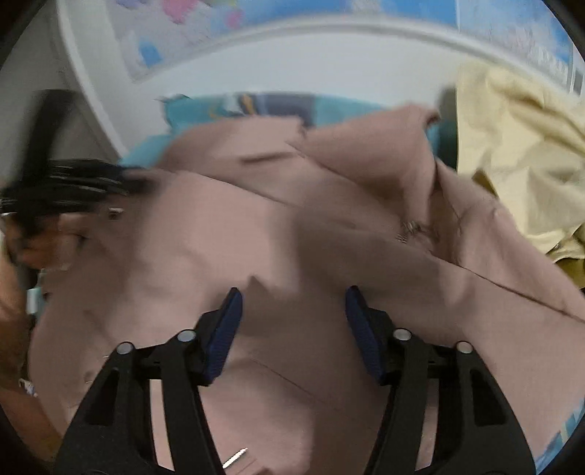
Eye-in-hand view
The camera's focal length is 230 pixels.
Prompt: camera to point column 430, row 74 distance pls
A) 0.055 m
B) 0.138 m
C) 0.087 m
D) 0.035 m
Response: B) 0.138 m

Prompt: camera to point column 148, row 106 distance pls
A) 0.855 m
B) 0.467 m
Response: B) 0.467 m

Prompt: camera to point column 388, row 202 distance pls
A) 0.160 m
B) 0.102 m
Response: A) 0.160 m

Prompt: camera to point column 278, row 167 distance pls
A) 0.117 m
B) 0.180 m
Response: B) 0.180 m

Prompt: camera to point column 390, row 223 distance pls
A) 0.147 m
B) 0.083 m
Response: A) 0.147 m

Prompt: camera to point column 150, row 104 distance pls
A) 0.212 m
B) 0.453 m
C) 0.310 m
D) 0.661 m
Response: B) 0.453 m

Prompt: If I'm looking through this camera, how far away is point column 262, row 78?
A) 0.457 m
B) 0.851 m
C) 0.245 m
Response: C) 0.245 m

